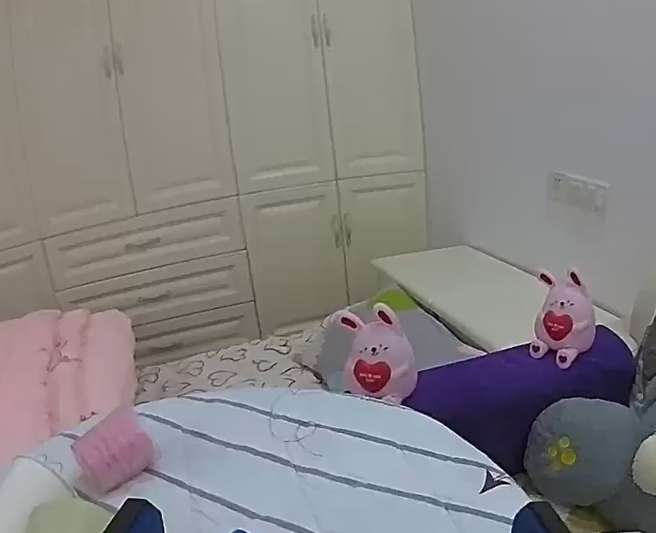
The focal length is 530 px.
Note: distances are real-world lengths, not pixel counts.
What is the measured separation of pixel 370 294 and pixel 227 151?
34.08 inches

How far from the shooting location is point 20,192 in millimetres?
1810

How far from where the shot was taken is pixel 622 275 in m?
1.194

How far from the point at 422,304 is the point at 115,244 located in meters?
1.201

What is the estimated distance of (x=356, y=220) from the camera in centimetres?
222.3

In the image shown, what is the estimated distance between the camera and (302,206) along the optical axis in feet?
7.061

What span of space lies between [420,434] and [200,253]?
5.647 feet

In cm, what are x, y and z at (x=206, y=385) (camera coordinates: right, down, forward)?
(-36.3, 34.5, 151.9)

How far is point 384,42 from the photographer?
6.806 feet

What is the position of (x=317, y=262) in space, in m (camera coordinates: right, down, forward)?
(-0.045, -0.018, 2.216)

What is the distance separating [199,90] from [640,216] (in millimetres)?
1566

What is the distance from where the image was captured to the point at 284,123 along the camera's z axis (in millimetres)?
2052

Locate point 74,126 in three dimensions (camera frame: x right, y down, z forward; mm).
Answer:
(-951, -572, 1824)

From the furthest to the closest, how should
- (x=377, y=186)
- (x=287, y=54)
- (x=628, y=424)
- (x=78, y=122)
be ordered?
(x=377, y=186)
(x=287, y=54)
(x=78, y=122)
(x=628, y=424)

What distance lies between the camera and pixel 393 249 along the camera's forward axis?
2300 millimetres

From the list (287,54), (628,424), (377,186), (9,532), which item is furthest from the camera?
(377,186)

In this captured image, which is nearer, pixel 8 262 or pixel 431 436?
pixel 431 436

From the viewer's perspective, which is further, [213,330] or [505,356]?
[213,330]

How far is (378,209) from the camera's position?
88.16 inches

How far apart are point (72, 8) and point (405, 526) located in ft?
6.847

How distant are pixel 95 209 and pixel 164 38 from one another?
710 mm

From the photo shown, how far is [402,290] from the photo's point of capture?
1626mm

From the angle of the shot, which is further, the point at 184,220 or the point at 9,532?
the point at 184,220
